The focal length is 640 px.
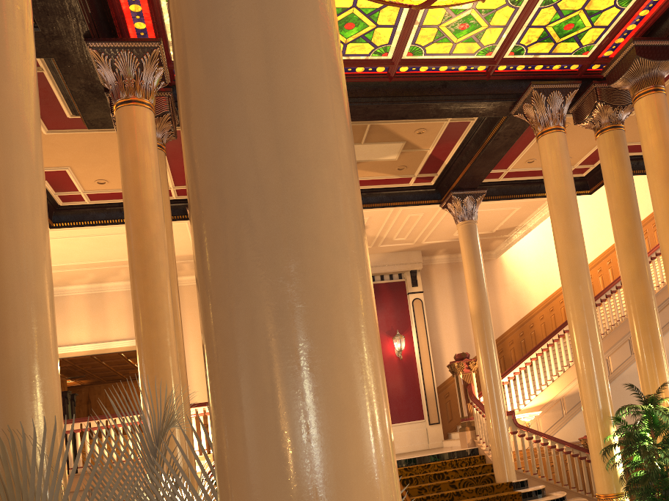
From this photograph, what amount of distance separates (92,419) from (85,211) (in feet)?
10.9

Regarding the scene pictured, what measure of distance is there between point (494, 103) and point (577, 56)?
110 centimetres

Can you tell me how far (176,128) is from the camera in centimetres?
783

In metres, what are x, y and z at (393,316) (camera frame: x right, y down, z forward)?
(1.46, 1.60, 15.43)

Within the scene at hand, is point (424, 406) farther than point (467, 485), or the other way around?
point (424, 406)

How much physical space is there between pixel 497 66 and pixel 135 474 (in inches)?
293

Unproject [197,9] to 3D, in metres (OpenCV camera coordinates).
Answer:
(-0.26, -0.45, 1.34)

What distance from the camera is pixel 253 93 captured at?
1257 millimetres

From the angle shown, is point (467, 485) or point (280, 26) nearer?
point (280, 26)

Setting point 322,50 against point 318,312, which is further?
point 322,50

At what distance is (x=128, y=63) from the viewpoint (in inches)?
256

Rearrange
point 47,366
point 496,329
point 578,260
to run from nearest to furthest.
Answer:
point 47,366 < point 578,260 < point 496,329

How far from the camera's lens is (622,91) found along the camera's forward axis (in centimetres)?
815

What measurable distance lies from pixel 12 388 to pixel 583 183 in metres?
11.7

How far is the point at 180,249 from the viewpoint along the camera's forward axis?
13.5m

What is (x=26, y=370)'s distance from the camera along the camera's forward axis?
1884 millimetres

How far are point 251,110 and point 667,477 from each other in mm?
6631

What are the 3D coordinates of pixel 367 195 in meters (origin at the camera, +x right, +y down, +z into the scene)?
(0.56, -0.93, 11.34)

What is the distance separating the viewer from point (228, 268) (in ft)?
3.89

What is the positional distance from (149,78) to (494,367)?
22.0ft

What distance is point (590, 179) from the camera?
1190 cm

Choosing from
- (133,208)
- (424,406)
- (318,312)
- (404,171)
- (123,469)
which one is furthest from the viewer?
(424,406)

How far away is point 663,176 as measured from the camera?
23.2ft
